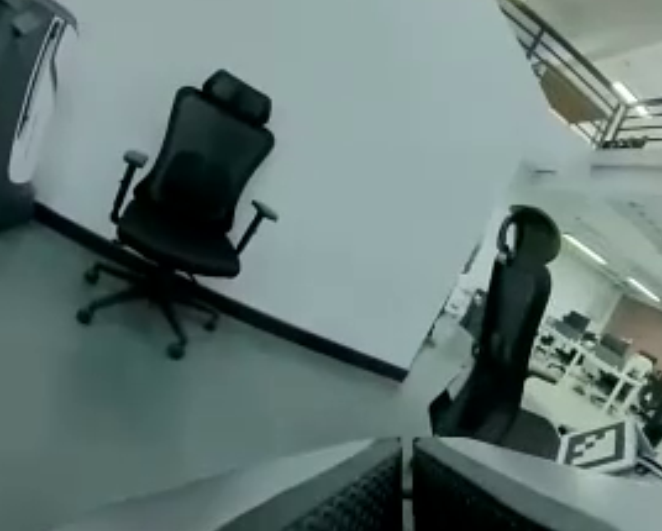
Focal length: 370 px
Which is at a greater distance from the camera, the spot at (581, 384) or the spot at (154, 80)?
The spot at (581, 384)

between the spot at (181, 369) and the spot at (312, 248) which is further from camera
The spot at (312, 248)

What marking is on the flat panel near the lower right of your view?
It has a black and white blocky pattern that looks like a fiducial marker.

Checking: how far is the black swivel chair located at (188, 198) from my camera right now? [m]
1.78 m

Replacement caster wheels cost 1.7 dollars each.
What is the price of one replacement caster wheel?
1.7 dollars

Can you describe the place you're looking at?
I see an indoor office space, tilted in my view, with a black wheeled chair standing against a plain pale wall. Another black chair with a headrest is to the right, and beyond it is a work area with white desks and ceiling lights. A metal railing is visible up at the top right.

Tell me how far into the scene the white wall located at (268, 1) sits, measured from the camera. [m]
1.69 m

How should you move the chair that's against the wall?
I should push it gently and steadily so it rolls on its wheels without tipping or bumping the wall.

